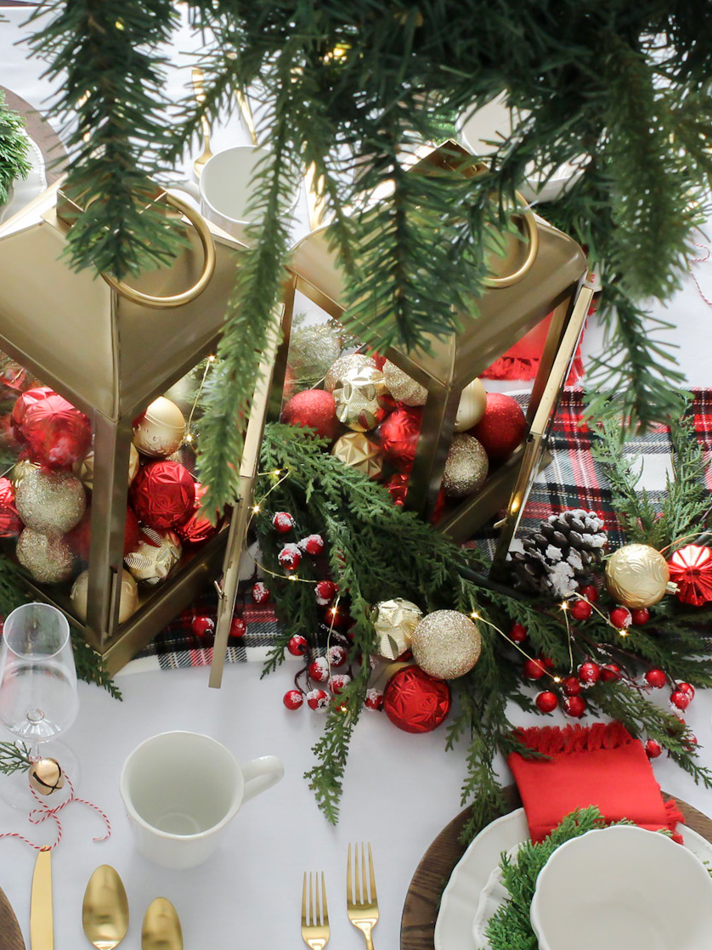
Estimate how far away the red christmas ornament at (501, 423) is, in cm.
115.1
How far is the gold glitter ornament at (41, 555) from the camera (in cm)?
106.2
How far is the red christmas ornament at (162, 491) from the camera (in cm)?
101.9
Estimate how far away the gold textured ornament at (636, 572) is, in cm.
107.6
